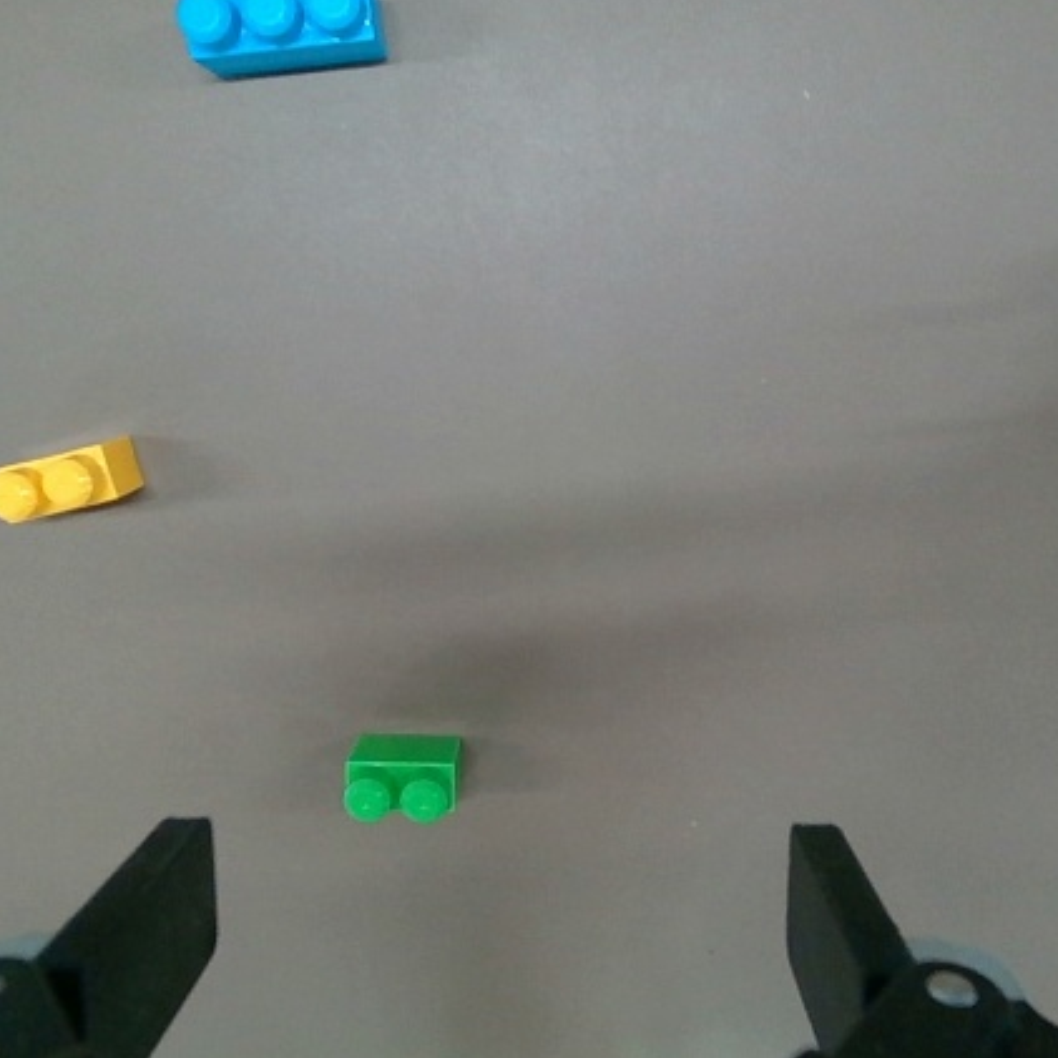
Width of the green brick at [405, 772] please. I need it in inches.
It measures about 2.5 inches.
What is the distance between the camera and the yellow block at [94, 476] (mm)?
I'd say 521 millimeters.
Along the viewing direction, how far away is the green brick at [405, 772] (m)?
It's about 0.556 meters away.
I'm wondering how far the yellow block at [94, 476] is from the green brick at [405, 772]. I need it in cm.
Roughly 23.7 centimeters.
